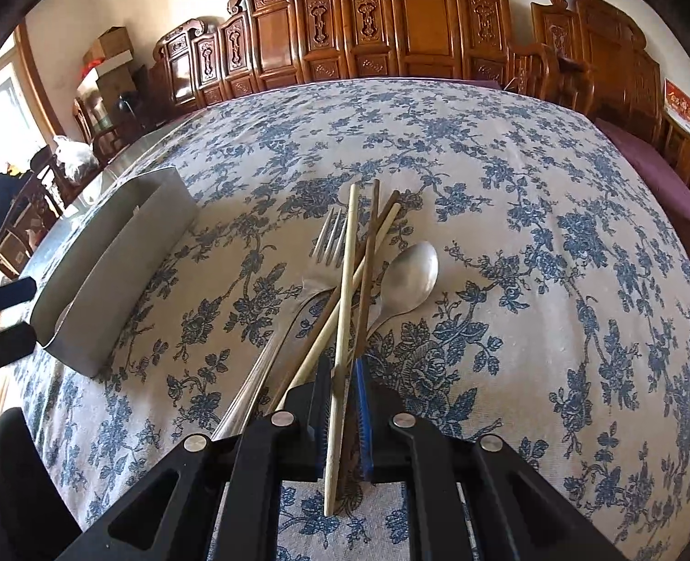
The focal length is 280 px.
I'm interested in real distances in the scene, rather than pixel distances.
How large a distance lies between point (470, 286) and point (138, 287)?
0.824 ft

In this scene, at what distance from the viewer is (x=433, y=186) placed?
0.219 m

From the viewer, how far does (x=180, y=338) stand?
162 millimetres

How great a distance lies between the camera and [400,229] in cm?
19.0

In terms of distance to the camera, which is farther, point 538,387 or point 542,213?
point 542,213

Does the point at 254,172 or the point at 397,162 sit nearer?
the point at 397,162

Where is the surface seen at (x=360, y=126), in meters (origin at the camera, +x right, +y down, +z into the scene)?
(0.020, -0.194, 0.318)

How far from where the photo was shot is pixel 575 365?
111mm

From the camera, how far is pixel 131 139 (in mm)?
1251

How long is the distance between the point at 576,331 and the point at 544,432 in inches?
2.54

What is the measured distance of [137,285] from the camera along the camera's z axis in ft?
0.626

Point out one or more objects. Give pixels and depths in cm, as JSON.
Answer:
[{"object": "tray", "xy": [130, 253], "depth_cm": 18.0}, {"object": "metal fork", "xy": [331, 244], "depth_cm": 19.2}, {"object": "pale chopstick", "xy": [345, 308], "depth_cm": 14.2}, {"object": "metal spoon", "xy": [411, 273], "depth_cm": 15.4}]

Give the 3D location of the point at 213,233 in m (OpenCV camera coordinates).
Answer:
(-0.115, -0.042, 0.226)

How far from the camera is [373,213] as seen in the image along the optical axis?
20.1 cm

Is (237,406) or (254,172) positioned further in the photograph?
(254,172)

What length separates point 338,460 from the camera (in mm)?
103

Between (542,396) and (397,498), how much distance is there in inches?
3.41

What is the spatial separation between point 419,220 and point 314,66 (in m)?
1.261
